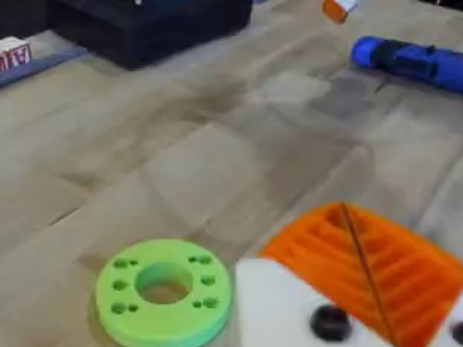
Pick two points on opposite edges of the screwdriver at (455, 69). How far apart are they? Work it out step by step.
Actual size ≈ 4.3 cm
Edge pixels: (451, 90), (459, 53)
Size in pixels = √((459 − 451)² + (90 − 53)²) = 38 px
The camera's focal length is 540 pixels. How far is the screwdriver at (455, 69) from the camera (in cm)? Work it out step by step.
Distance = focal length × actual size / size in pixels = 540 × 4.3 / 38 = 61.1 cm
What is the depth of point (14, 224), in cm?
42.3
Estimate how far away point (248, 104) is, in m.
0.59
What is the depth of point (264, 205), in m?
0.45
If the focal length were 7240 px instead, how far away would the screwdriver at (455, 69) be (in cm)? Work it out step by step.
Distance = focal length × actual size / size in pixels = 7240 × 4.3 / 38 = 819.3 cm
